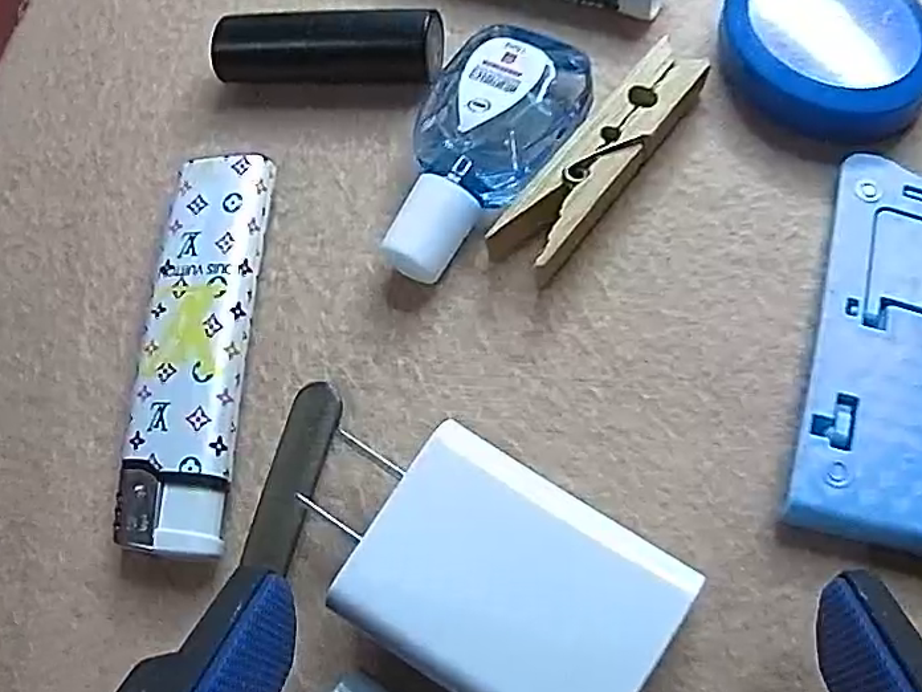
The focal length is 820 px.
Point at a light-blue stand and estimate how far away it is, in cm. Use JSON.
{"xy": [900, 351], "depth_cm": 14.0}
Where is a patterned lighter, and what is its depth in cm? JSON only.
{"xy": [190, 351], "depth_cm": 14.3}
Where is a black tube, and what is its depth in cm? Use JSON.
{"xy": [326, 49], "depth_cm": 16.4}
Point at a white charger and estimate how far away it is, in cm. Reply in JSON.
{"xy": [515, 606], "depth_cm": 11.3}
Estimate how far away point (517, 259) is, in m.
0.157
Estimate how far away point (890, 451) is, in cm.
13.3
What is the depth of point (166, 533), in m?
0.132
